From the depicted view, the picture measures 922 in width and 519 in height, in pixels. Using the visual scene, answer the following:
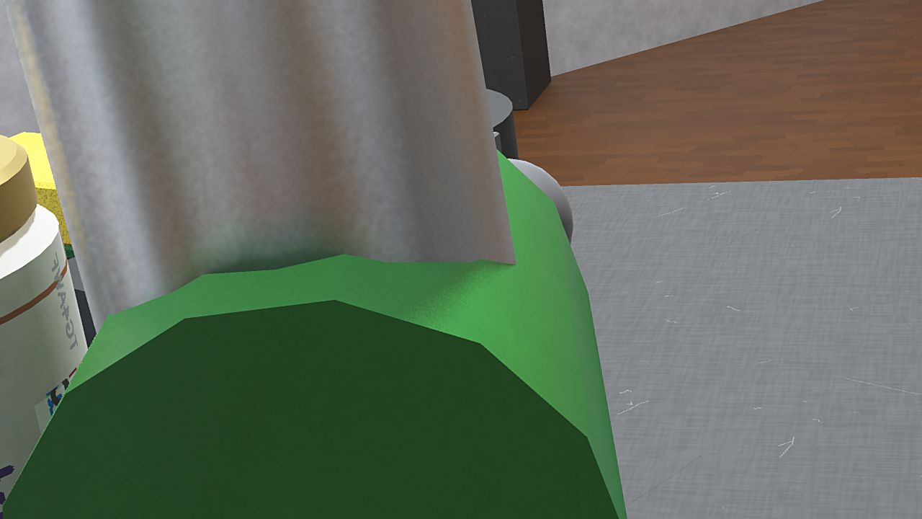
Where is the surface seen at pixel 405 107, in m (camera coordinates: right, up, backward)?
(-0.009, 0.024, -0.250)

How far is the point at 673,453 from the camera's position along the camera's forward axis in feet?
1.532

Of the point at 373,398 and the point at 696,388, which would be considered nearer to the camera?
the point at 373,398

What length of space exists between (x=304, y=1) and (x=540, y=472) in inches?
3.11

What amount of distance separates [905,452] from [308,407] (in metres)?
0.260

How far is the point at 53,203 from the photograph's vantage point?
2.250ft

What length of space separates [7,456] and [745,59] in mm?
3429

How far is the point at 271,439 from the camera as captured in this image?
0.241m

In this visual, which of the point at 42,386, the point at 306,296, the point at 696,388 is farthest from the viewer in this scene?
the point at 696,388

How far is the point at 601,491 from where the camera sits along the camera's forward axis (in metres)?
0.244

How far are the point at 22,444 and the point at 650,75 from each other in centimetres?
335.6

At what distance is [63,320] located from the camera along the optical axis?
0.371 meters

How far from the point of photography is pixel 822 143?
3.037m

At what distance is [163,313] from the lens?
9.61 inches

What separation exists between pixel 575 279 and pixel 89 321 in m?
0.249

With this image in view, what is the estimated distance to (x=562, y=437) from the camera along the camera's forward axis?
0.789 ft

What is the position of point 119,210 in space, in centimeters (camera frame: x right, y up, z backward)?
(-5.4, 0.8, -25.2)

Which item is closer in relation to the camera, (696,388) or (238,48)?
(238,48)

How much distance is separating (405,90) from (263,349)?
47mm

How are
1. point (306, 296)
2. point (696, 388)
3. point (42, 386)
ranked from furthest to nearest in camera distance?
point (696, 388) → point (42, 386) → point (306, 296)

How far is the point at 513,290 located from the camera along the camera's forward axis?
0.879 ft

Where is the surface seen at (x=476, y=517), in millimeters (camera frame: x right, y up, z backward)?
(2, -40, -245)

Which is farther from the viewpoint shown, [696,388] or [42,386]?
[696,388]
